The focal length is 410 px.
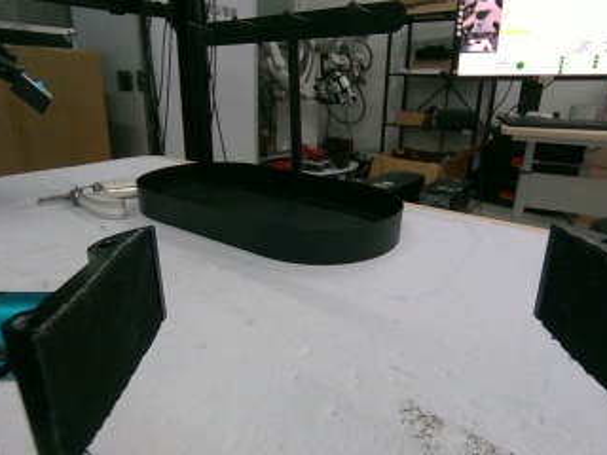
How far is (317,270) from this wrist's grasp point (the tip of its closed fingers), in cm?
19.8

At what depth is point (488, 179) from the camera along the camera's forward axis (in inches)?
104.70

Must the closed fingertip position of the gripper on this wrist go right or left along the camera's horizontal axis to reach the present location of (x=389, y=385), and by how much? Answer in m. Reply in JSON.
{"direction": "right", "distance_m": 0.031}

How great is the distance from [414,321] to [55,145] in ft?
5.132

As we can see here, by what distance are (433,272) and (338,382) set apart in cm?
14.3

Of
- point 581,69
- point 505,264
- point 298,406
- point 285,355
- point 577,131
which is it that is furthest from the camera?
point 581,69

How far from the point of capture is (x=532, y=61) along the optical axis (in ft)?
4.823

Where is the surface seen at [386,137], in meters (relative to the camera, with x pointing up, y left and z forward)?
(0.711, -0.651, 3.253)

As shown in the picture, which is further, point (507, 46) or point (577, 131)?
point (507, 46)

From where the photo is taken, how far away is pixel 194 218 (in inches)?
14.52

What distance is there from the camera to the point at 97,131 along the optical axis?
1571 millimetres

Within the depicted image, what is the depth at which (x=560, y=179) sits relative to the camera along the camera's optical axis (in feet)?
5.165

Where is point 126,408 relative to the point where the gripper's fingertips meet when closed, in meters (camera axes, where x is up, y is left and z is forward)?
(-0.071, 0.085, 0.064)

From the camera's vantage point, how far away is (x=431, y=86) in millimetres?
3013

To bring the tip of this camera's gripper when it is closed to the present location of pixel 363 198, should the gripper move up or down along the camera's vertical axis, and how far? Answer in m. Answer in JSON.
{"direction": "up", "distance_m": 0.037}

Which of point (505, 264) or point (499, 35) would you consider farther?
point (499, 35)

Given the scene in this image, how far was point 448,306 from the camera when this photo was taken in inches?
10.20

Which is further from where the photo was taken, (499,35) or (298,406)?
(499,35)

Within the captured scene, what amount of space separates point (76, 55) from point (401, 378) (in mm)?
1709

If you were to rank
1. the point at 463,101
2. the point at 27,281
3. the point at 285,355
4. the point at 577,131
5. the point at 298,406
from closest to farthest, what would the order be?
1. the point at 298,406
2. the point at 285,355
3. the point at 27,281
4. the point at 577,131
5. the point at 463,101

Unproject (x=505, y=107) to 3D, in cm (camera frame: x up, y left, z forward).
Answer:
(83.4, -139.8, 283.5)

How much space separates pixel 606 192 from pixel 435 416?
1.713 m

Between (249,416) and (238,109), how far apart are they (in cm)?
230.1

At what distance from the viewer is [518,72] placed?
4.926 ft

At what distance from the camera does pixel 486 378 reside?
0.645 feet

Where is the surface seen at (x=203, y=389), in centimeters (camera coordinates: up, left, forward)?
(-7.4, 4.5, 18.8)

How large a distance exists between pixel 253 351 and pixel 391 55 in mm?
3248
